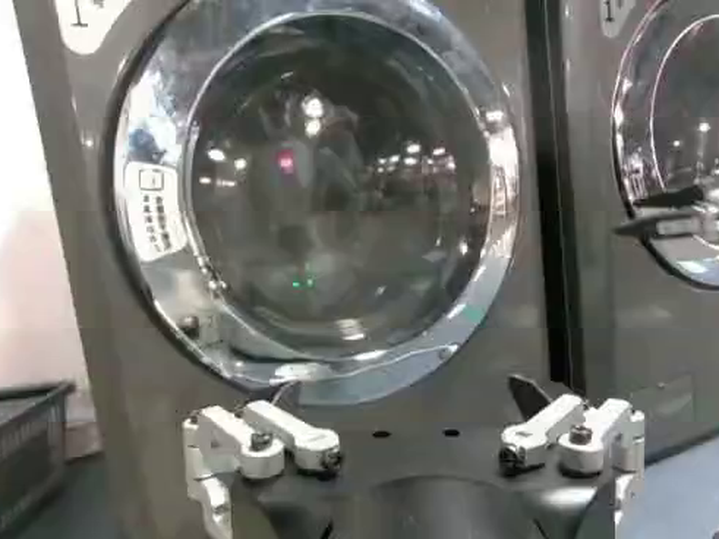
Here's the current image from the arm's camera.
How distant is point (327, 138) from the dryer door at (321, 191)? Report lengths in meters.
I get 0.07 meters.
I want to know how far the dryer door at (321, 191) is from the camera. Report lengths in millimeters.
Its depth is about 674 millimeters.
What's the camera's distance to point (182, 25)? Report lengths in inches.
It's about 22 inches away.
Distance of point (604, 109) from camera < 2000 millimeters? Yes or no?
Yes.
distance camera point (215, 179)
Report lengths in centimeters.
Estimated at 63 centimeters.
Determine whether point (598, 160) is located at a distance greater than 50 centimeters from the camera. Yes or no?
Yes.
